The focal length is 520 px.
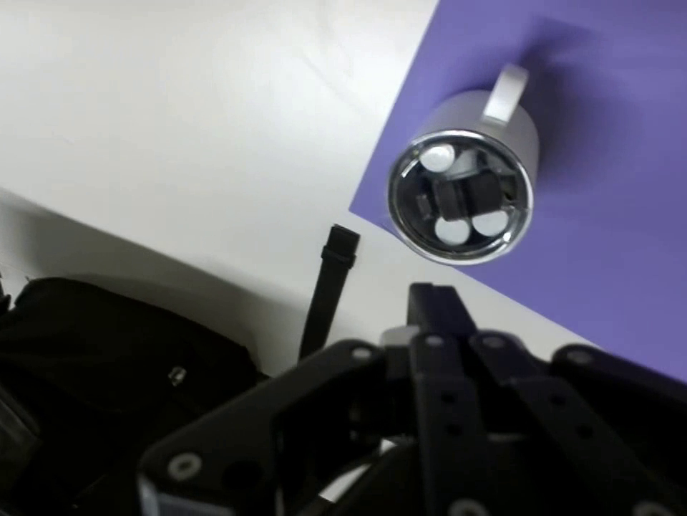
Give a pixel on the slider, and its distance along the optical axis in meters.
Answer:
(485, 191), 0.302 meters

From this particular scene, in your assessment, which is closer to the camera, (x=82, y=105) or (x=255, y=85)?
(x=255, y=85)

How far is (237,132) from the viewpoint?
0.455 m

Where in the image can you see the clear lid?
(408, 205)

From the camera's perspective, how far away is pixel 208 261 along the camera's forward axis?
21.33 inches

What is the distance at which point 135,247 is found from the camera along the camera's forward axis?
570 millimetres

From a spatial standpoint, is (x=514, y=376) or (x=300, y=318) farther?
(x=300, y=318)

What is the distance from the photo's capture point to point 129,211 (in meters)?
0.546

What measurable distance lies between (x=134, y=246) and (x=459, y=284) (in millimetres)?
349

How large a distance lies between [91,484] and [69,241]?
29.6 cm

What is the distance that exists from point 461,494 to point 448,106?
1.031 ft

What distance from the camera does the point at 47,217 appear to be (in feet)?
1.952

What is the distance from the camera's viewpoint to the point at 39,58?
1.606 feet

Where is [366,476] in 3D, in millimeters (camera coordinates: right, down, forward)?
(4, 36, 87)

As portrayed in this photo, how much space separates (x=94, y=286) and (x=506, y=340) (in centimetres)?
58.7

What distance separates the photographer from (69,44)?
1.540ft

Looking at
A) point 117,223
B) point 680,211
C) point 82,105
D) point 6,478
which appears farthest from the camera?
point 117,223

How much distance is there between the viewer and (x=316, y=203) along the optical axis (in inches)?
18.23

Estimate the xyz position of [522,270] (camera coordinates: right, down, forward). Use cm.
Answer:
(14.5, 1.0, 42.6)
